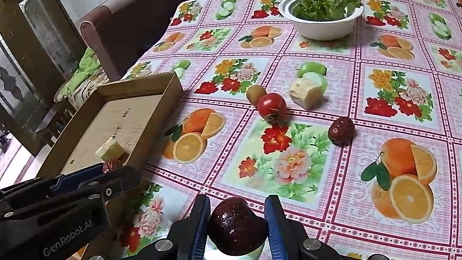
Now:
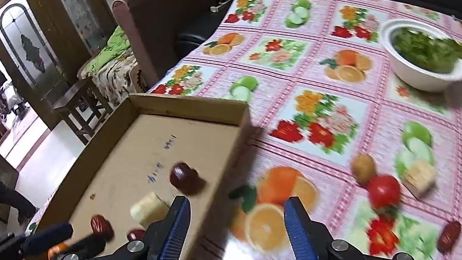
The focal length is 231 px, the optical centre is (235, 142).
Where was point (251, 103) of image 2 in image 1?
[183, 77]
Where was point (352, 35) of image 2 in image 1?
[268, 14]
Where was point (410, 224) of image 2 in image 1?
[302, 128]
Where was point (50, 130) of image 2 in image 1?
[34, 156]
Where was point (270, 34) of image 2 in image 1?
[204, 28]
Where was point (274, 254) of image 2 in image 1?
[191, 162]
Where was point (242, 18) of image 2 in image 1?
[183, 20]
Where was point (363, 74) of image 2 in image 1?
[272, 40]
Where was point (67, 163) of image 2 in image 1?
hidden
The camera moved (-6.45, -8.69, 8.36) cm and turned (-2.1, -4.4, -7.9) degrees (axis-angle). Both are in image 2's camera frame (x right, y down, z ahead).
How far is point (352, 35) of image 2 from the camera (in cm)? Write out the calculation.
Same point in image 1: (268, 14)
Lens distortion: too large to triangulate
Depth by eye ≈ 33.9 cm
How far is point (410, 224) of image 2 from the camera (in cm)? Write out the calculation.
Same point in image 1: (302, 128)
Lens distortion: too large to triangulate
Depth by eye ≈ 15.4 cm
